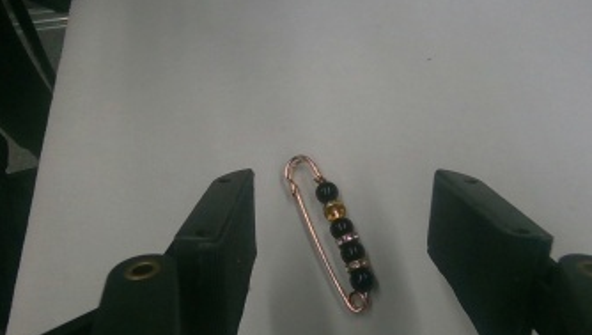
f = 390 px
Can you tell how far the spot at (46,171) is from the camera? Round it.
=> Roughly 15 centimeters
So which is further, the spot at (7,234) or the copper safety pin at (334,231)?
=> The spot at (7,234)
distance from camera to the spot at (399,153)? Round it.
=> Roughly 14 centimeters
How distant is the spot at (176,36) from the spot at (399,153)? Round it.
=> Roughly 11 centimeters
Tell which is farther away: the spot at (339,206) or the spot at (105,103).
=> The spot at (105,103)
